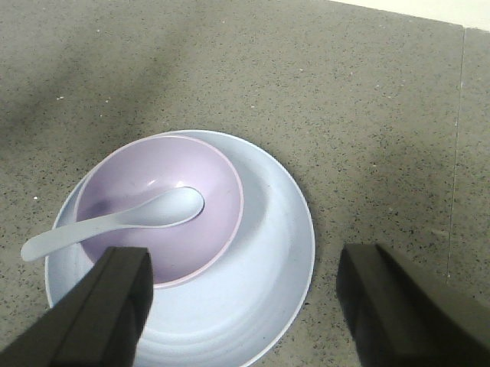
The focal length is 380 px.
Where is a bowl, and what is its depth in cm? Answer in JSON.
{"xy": [154, 164], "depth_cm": 35.2}
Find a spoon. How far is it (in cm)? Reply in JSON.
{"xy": [178, 206], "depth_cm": 35.6}
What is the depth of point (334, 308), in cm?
31.7
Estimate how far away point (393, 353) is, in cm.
7.3
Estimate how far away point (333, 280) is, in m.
0.33
